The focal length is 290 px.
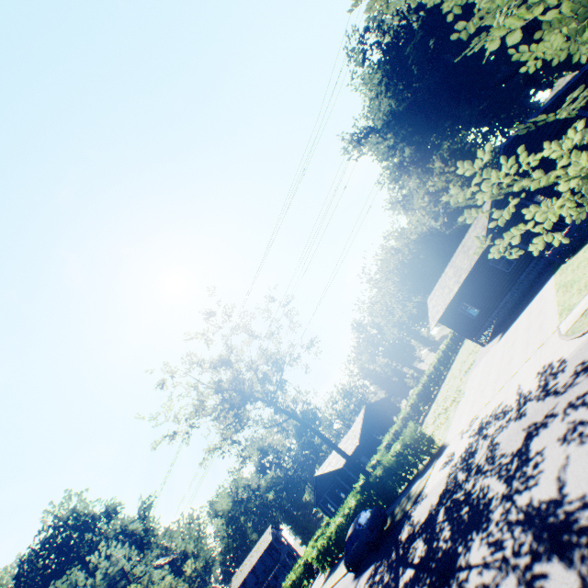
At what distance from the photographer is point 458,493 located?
36.8 ft

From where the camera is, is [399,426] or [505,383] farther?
[399,426]

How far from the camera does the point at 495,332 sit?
86.3 feet

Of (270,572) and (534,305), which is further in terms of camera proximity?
(270,572)

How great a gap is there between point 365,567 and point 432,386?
29067 mm

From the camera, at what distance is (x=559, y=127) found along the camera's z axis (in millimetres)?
17672

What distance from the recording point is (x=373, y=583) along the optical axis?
14.0 meters

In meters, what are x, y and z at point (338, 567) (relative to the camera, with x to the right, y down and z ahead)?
(3.77, 23.16, 24.91)

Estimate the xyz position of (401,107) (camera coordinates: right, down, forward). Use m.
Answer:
(15.72, -27.33, 43.19)

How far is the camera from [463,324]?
91.0 ft

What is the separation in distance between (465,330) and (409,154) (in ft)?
93.1

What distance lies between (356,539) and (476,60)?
5882 centimetres

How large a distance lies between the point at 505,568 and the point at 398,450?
14.8m

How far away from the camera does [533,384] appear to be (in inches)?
435

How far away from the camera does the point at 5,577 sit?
95.1ft

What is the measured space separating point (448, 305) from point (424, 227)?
3059 centimetres

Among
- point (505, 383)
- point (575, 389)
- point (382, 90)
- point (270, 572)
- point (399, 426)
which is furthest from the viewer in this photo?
point (270, 572)

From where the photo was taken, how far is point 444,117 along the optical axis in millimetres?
41531

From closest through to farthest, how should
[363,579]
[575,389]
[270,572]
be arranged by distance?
[575,389]
[363,579]
[270,572]

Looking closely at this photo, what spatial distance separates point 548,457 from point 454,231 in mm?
53952

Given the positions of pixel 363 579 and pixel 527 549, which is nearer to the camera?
pixel 527 549

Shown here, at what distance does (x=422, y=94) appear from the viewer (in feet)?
134

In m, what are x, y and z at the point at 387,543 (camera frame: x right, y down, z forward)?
(5.13, 13.73, 16.19)
